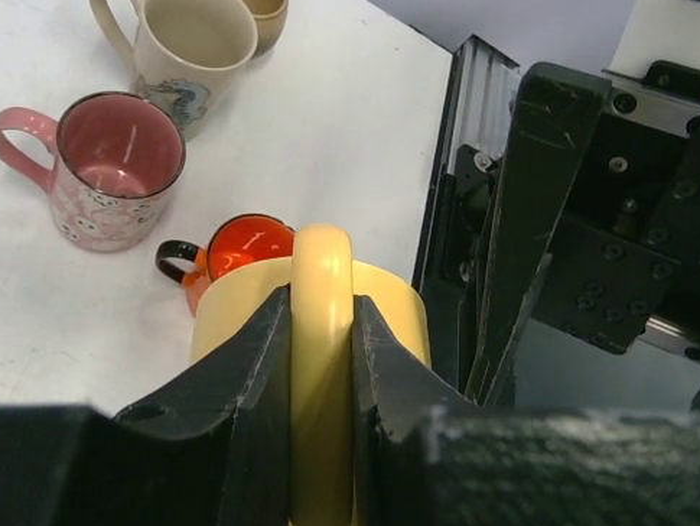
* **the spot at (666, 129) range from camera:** 15.5 centimetres
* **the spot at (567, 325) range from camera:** 20.9 centimetres
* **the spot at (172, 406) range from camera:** 7.6 centimetres
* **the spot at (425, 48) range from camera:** 77.2 centimetres
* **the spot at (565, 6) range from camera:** 75.4 centimetres
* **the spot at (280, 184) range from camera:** 58.7 centimetres
